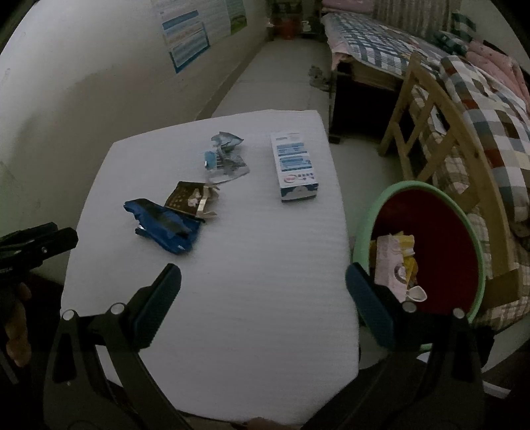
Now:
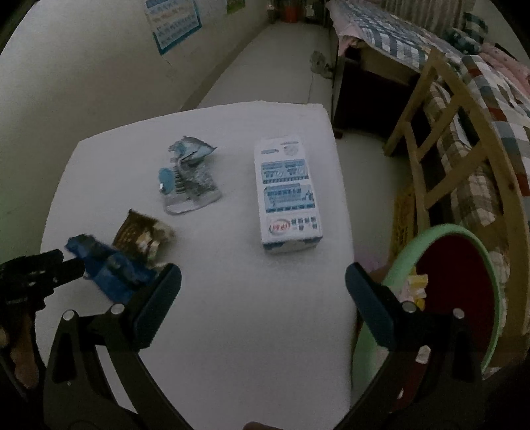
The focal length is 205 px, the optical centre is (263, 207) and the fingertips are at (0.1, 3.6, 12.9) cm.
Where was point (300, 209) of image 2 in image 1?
[303, 169]
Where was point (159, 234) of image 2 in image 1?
[207, 192]
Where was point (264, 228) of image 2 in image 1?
[281, 179]
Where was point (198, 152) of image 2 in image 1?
[231, 142]
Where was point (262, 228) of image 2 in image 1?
[279, 180]
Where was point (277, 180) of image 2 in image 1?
[287, 154]
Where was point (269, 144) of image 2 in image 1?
[280, 134]
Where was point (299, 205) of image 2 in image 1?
[302, 167]
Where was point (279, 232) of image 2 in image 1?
[290, 181]
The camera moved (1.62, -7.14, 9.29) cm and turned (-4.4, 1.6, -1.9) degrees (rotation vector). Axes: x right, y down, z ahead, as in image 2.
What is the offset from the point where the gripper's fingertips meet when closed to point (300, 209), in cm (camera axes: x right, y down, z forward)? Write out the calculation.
Match in image 1: (303, 169)
Lens distortion: small
Without the rotation = (303, 169) rotated by (4.4, -1.6, 1.9) degrees = (299, 154)
Parallax in y = 154 - 209 = -55 px
Pixels from centre = 154 - 207 = -53 px
Depth = (focal length * move down - pixels from centre * move ahead) / parallax = (205 * (-7.14) - (-53) * 9.29) / (-55) = (-1463.7 - (-492.37)) / (-55) = -971.33 / (-55) = 17.7 cm
Right of the camera = (x - centre x) * depth / focal length = (300 - 263) * 17.7 / 205 = 3.2 cm
Down from the camera = (y - centre y) * depth / focal length = (209 - 207) * 17.7 / 205 = 0.2 cm
Offset = (right, down, depth) - fingertips = (3.2, 0.2, 17.7) - (0.1, 3.6, 12.9) = (3.1, -3.4, 4.8) cm
If I closed now, would that point be between the fingertips? no
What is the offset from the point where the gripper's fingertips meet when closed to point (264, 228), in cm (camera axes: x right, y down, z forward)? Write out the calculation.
Match in image 1: (281, 179)
Lens distortion: small
Without the rotation = (281, 179) rotated by (4.4, -1.6, 1.9) degrees = (277, 163)
Parallax in y = 163 - 228 = -65 px
Pixels from centre = 163 - 207 = -44 px
Depth = (focal length * move down - pixels from centre * move ahead) / parallax = (205 * (-7.14) - (-44) * 9.29) / (-65) = (-1463.7 - (-408.76)) / (-65) = -1054.94 / (-65) = 16.2 cm
Right of the camera = (x - centre x) * depth / focal length = (264 - 263) * 16.2 / 205 = 0.1 cm
Down from the camera = (y - centre y) * depth / focal length = (228 - 207) * 16.2 / 205 = 1.7 cm
Offset = (right, down, depth) - fingertips = (0.1, 1.7, 16.2) - (0.1, 3.6, 12.9) = (0.0, -1.9, 3.3) cm
If I closed now, would that point be between the fingertips? no
